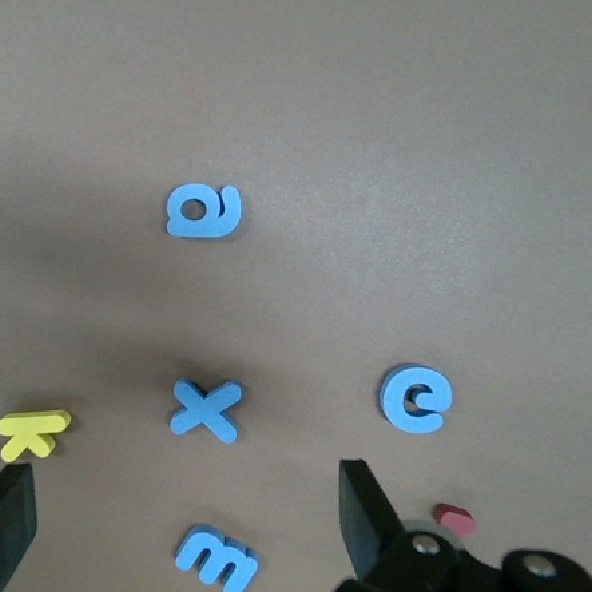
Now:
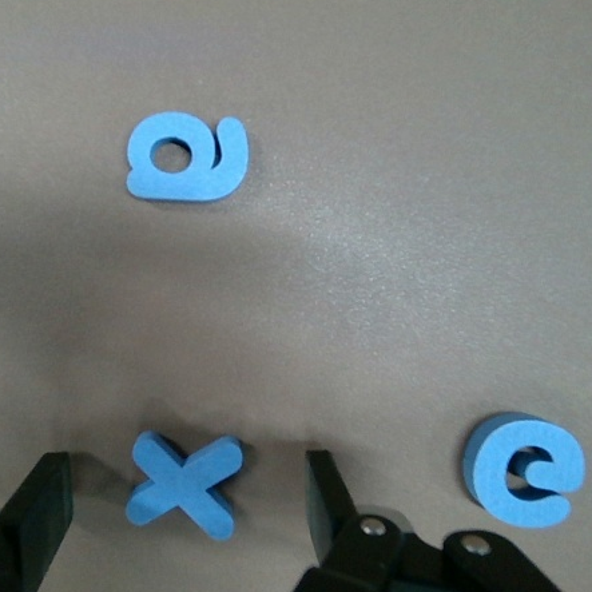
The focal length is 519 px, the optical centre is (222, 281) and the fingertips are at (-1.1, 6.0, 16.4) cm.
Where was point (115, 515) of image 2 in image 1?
[164, 428]
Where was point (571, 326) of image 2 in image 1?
[445, 308]
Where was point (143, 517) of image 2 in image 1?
[181, 429]
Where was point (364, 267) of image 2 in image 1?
[315, 274]
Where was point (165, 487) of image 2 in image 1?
[194, 411]
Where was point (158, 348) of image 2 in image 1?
[188, 326]
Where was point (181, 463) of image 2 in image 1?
[204, 397]
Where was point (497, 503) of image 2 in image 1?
[399, 419]
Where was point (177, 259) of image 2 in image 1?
[198, 272]
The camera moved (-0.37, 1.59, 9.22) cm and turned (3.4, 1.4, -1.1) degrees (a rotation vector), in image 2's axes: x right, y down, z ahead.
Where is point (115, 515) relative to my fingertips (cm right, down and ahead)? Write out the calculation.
Match in image 1: (164, 428)
Lens distortion: small
With the camera's turn undone = (164, 428) rotated by (-3.4, -1.4, 1.1) degrees = (147, 461)
Parallax in y = 461 − 515 = -54 px
Pixels from centre = 461 − 281 = 180 px
Depth = (focal length × move down − pixels from centre × move ahead) ÷ parallax = (519 × 1.59 − 180 × 9.22) ÷ (-54) = (825.21 − 1659.6) ÷ (-54) = -834.39 ÷ (-54) = 15.5 cm
Right of the camera = (x − centre x) × depth ÷ focal length = (115 − 222) × 15.5 ÷ 519 = -3.2 cm
Down from the camera = (y − centre y) × depth ÷ focal length = (515 − 281) × 15.5 ÷ 519 = 7.0 cm
From the fingertips = (right, down, depth) − fingertips = (-3.2, 7.0, 15.5) − (-1.1, 6.0, 16.4) = (-2.1, 1.0, -0.9) cm
Between the fingers? maybe
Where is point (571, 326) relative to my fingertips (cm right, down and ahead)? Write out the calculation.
Match in image 1: (445, 308)
Lens distortion: small
With the camera's turn undone = (445, 308) rotated by (-3.4, -1.4, 1.1) degrees = (430, 343)
Parallax in x = 430 − 571 = -141 px
Pixels from centre = 430 − 222 = 208 px
Depth = (focal length × move right − pixels from centre × move ahead) ÷ parallax = (519 × (-0.37) − 208 × 9.22) ÷ (-141) = (-192.03 − 1917.76) ÷ (-141) = -2109.79 ÷ (-141) = 15.0 cm
Right of the camera = (x − centre x) × depth ÷ focal length = (571 − 222) × 15.0 ÷ 519 = 10.1 cm
Down from the camera = (y − centre y) × depth ÷ focal length = (326 − 281) × 15.0 ÷ 519 = 1.3 cm
From the fingertips = (right, down, depth) − fingertips = (10.1, 1.3, 15.0) − (-1.1, 6.0, 16.4) = (11.2, -4.7, -1.4) cm
Between the fingers? no
